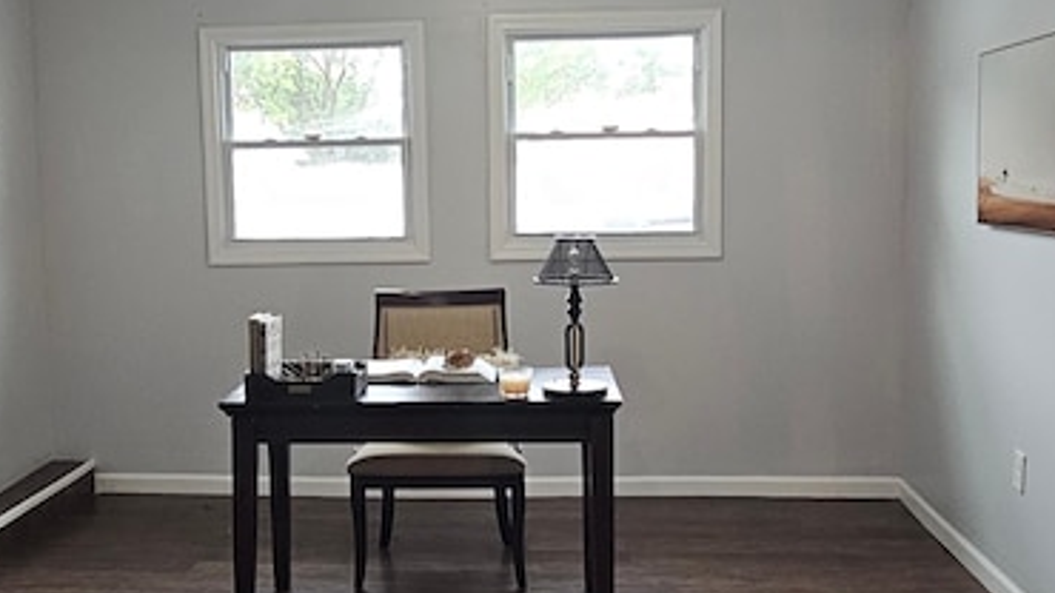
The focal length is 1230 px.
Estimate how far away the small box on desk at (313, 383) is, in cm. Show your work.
Endpoints: (243, 383), (366, 383)
True size ~ 34.9 cm
Apparent size = 366 - 243 = 123 px
Depth = focal length * true size / apparent size = 1230 * 34.9 / 123 = 349.0 cm
